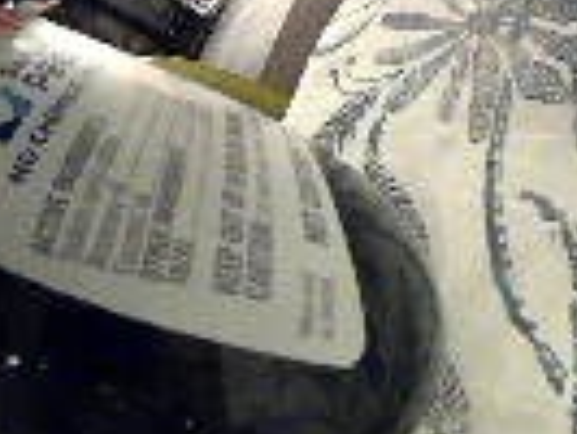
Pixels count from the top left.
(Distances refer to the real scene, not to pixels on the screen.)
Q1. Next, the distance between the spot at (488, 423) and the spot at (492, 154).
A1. Roughly 7.6 centimeters.

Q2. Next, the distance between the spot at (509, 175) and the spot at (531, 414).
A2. Roughly 6.4 centimeters.

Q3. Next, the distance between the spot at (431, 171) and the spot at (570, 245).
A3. Roughly 4.9 centimeters.

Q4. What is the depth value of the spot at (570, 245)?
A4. Estimated at 6.0 centimeters.

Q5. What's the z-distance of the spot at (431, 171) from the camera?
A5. Looks like 9.7 centimeters.

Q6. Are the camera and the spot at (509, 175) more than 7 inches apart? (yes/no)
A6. No

